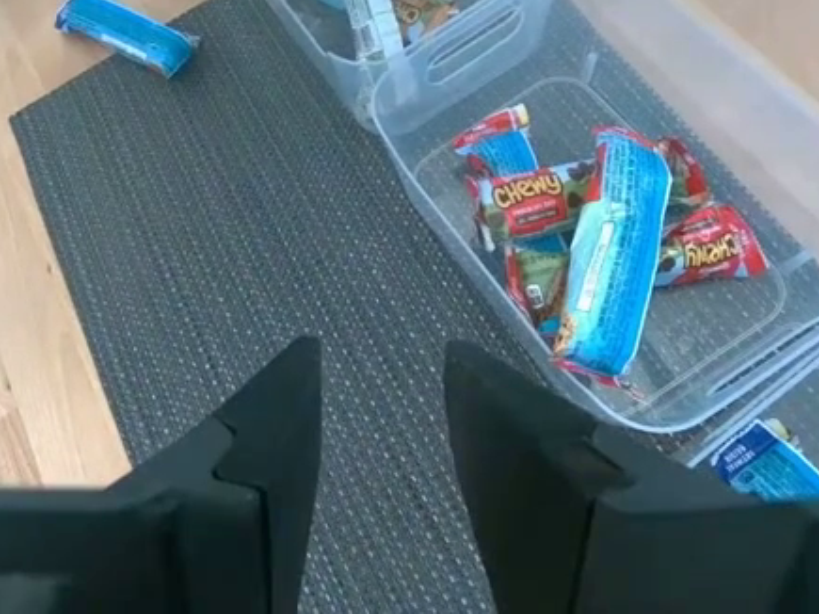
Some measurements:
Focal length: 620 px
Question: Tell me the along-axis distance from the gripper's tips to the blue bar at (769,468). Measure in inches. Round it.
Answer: 5in.

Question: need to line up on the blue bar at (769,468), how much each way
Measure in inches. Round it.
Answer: Right: 7in and down: 4in.

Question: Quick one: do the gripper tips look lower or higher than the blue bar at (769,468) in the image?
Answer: Higher.

